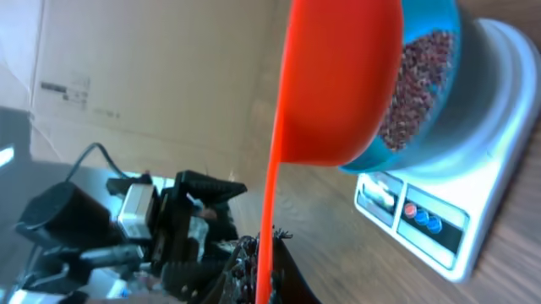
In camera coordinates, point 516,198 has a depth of eight inches.
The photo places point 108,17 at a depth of thirty-one inches.
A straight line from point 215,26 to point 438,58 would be thirty-one inches long.
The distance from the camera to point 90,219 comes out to twelve inches.
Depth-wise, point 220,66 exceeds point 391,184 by twenty-four inches.
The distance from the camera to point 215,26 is thirty-four inches.
